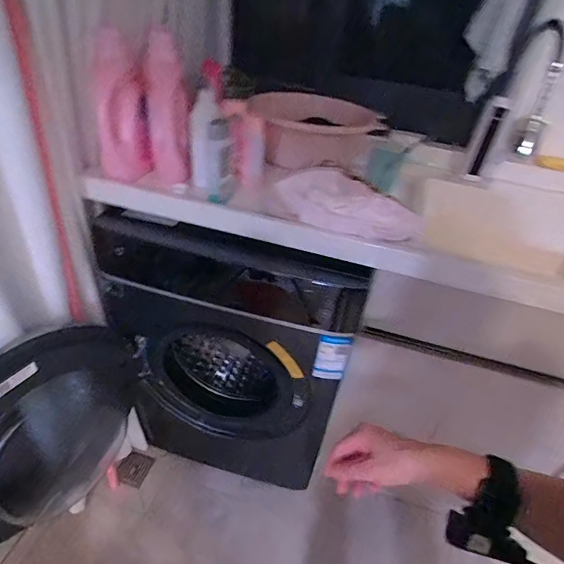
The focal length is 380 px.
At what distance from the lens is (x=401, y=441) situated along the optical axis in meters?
0.419

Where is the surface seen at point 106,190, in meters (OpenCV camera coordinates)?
(-0.361, -0.188, 0.788)

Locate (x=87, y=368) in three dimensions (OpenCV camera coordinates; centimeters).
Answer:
(-44.4, 19.7, 87.5)

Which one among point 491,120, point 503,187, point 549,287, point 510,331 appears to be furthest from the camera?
point 503,187

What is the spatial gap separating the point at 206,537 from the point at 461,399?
815 millimetres

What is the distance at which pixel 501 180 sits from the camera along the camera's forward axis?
1.074m

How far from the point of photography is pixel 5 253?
26.89 inches

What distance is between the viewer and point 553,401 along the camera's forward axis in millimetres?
864

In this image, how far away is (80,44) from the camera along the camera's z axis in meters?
0.695

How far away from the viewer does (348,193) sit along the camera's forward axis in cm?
71.9

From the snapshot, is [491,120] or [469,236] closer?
[491,120]

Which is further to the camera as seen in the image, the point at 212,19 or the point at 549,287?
the point at 212,19

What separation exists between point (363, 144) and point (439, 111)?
41.5cm

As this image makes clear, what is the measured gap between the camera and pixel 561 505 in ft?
1.198

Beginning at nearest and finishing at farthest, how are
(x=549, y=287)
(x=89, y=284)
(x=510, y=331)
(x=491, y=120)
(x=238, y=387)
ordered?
(x=549, y=287), (x=510, y=331), (x=89, y=284), (x=491, y=120), (x=238, y=387)

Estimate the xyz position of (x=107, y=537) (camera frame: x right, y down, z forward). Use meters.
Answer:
(-0.486, 0.713, 1.067)

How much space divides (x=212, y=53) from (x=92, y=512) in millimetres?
1380

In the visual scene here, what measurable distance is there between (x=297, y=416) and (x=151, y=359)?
0.437 m

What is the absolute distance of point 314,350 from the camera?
33.12 inches

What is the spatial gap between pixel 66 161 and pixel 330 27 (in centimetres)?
98.6

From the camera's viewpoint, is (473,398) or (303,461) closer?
(473,398)

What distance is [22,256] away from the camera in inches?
28.02

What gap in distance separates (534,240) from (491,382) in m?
0.489
